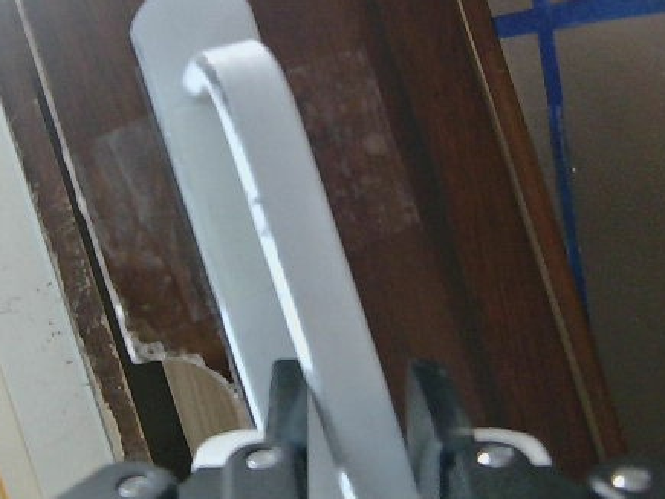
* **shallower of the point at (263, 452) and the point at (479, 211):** point at (263, 452)
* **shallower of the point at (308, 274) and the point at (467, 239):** point at (308, 274)
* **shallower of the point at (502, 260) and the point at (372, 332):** point at (372, 332)
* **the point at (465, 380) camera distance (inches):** 11.8
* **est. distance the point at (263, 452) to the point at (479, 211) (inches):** 8.3
